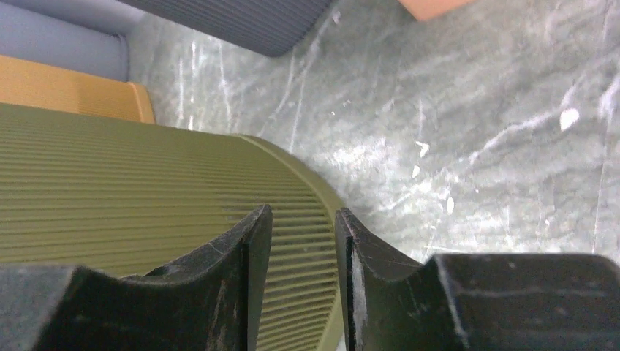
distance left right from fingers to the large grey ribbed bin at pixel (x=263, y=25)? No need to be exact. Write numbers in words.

four centimetres to the left

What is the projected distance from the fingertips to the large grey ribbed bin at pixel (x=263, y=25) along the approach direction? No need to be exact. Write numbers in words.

twenty centimetres

